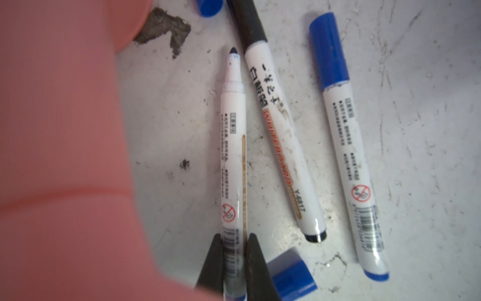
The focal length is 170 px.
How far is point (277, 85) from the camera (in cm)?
8.6
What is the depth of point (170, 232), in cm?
10.1
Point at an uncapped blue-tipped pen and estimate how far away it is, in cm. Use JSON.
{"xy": [233, 156], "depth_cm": 8.4}
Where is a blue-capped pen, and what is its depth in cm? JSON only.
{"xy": [349, 156], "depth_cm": 9.0}
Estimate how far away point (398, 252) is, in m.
0.105
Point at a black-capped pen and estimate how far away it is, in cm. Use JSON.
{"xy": [281, 145], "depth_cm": 8.9}
